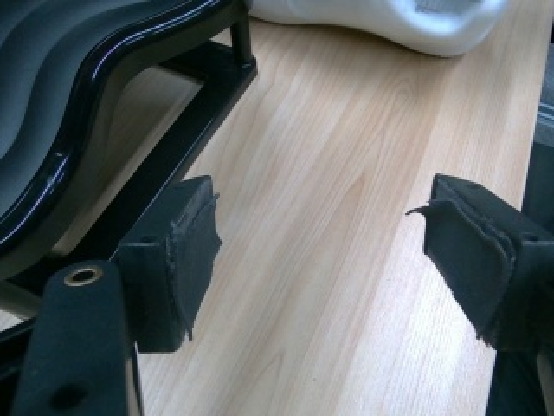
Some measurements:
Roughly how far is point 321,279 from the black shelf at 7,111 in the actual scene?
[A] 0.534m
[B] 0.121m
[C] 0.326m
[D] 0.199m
[D] 0.199m
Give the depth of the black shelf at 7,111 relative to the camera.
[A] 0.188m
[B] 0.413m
[A] 0.188m
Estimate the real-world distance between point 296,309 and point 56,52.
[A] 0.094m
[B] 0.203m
[B] 0.203m
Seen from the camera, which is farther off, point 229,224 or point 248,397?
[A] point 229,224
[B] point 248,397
[A] point 229,224
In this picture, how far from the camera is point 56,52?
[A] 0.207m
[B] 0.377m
[A] 0.207m
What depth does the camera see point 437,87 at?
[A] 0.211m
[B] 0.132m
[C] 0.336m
[C] 0.336m
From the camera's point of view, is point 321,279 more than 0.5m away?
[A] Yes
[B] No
[B] No
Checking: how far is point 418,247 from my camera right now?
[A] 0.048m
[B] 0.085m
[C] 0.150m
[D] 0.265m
[D] 0.265m
